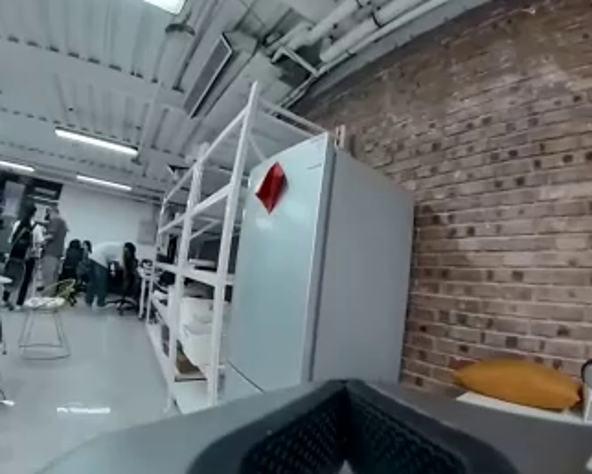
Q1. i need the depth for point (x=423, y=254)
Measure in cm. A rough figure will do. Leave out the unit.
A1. 112

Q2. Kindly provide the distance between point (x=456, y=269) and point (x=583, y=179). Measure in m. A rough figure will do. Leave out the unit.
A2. 0.58

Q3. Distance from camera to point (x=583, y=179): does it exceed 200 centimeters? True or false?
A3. False.

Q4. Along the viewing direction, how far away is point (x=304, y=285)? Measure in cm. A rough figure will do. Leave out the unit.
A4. 77

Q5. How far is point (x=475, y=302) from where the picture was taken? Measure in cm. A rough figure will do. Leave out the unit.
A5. 89

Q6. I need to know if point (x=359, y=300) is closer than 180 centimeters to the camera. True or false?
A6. True.

